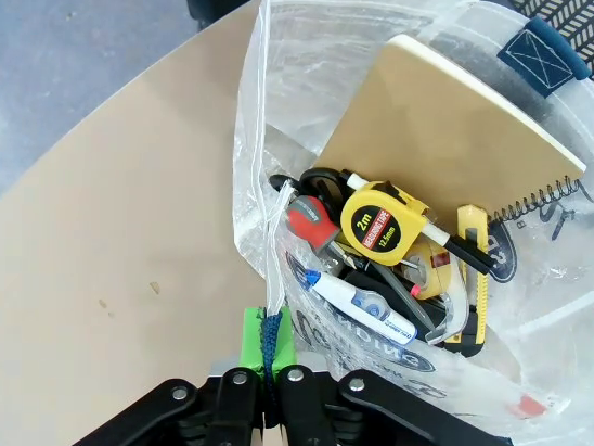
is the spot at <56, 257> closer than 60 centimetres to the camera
Yes.
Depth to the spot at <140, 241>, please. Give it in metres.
Roughly 0.358 metres from the viewpoint.
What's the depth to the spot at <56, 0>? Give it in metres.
Its depth is about 1.348 metres.
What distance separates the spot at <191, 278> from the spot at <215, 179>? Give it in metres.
It comes to 0.097 metres.
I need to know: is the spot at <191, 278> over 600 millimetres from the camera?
No.
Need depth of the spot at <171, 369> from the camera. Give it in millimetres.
349 millimetres or so.
